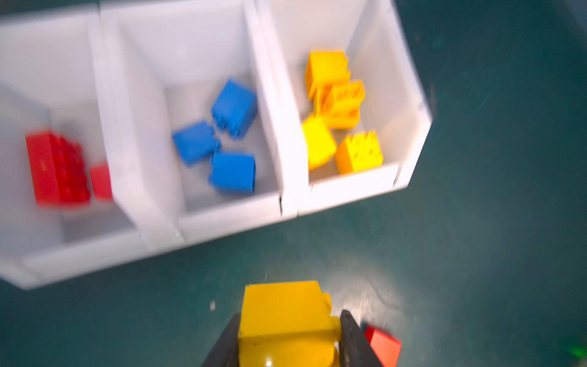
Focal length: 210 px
Someone wants to drag the blue lego @ <235, 105> to the red lego @ <56, 158>. Do they drag it right or left in the picture?
left
Quick check: is the blue brick @ <233, 166> more than 0.71 inches wide?
yes
Taking the blue brick @ <233, 166> as the fixed target, in which direction, right or left, must the red lego @ <56, 158> travel within the frame?
right
